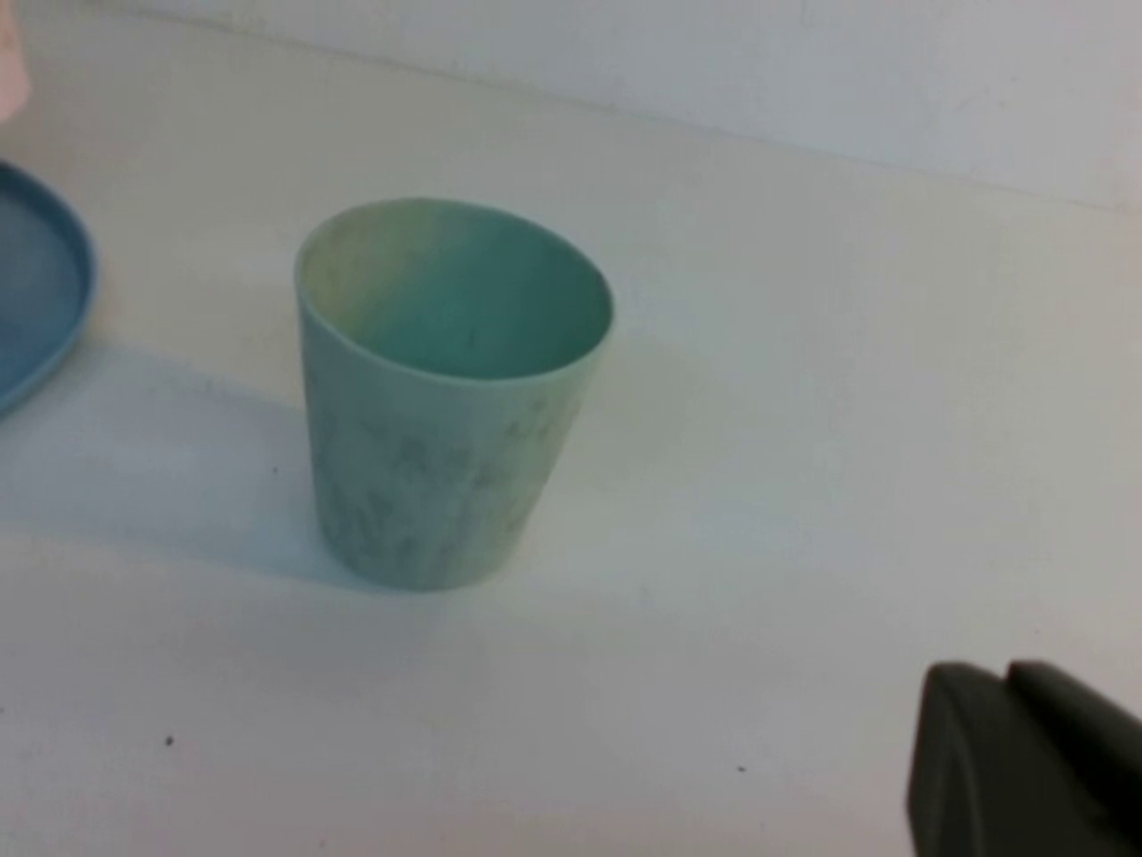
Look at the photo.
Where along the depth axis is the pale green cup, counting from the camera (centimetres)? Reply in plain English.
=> Its depth is about 24.0 centimetres.
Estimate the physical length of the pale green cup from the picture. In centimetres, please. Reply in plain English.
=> I'd guess 10.6 centimetres.
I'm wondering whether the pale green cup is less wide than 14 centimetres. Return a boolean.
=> true
